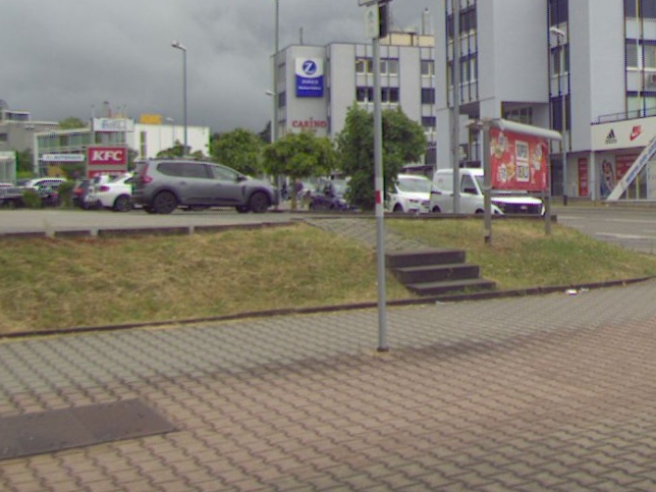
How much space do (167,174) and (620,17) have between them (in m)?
35.4

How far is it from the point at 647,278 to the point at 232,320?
573cm

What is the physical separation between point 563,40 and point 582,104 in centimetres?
453

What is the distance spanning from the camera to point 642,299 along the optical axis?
10423 millimetres

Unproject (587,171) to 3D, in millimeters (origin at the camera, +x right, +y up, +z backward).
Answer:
(16108, 4356, -61061)

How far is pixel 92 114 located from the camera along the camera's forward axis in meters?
70.6

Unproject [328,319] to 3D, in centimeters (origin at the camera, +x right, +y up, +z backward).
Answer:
(3, -65, -955)

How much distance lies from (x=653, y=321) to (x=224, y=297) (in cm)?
422

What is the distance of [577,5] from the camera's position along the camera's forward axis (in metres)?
57.6

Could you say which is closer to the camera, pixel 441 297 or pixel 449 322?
pixel 449 322

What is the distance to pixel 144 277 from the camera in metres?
10.5

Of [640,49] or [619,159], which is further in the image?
[619,159]

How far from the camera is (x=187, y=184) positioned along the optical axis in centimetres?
3135

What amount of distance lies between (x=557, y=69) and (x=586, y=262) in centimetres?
5079

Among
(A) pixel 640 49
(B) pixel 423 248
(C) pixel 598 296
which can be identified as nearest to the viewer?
(C) pixel 598 296

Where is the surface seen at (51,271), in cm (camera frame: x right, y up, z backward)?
(-262, -21, -1038)

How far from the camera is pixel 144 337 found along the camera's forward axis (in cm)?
886

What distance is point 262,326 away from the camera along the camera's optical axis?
9.30 metres

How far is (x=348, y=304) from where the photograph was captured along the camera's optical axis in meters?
10.4

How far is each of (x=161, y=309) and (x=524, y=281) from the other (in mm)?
4100

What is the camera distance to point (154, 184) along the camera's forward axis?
3097 centimetres

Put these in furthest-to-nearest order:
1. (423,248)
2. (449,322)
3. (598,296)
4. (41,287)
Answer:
(423,248) > (598,296) > (41,287) > (449,322)

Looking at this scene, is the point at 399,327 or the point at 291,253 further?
the point at 291,253
